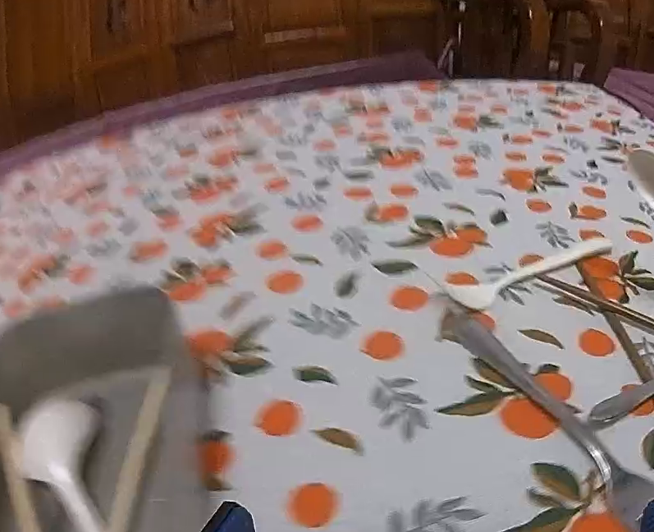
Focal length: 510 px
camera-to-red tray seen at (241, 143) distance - red tray not found
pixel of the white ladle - (59, 446)
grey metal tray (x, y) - (64, 341)
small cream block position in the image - can't see any small cream block
